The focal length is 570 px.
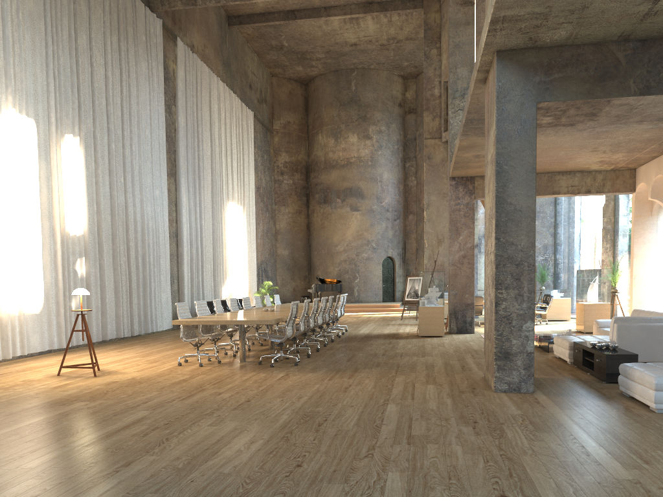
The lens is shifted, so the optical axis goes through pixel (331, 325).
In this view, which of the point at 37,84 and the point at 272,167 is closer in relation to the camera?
the point at 37,84

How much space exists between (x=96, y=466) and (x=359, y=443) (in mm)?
1975

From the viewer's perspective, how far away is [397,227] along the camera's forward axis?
1124 inches

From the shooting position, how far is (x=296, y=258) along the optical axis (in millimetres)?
29259

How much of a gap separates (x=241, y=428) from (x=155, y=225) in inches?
457

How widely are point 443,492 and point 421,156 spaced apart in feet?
87.9

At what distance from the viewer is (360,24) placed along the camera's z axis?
2258cm

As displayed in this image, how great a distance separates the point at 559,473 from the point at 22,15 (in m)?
11.7

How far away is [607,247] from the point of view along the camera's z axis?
17.5 metres

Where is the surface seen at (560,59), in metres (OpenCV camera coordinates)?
(2.51, -2.91, 6.24)

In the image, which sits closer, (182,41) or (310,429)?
(310,429)

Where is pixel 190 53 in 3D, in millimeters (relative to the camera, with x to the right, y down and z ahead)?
(-4413, -8528, 17829)

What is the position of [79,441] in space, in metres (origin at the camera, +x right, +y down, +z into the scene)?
(-2.11, 0.98, 4.77)

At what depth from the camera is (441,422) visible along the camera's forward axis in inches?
207

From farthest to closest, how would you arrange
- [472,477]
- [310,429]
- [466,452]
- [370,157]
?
1. [370,157]
2. [310,429]
3. [466,452]
4. [472,477]

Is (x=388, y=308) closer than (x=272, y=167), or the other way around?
(x=388, y=308)

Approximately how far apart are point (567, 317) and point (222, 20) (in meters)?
16.3

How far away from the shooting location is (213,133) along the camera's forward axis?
19670 millimetres

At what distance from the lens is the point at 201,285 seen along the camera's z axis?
18598 millimetres

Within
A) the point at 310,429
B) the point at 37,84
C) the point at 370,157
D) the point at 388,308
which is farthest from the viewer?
the point at 370,157

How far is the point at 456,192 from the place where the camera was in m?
13.9

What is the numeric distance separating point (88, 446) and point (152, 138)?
12504 millimetres

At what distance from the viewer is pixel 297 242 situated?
29268mm
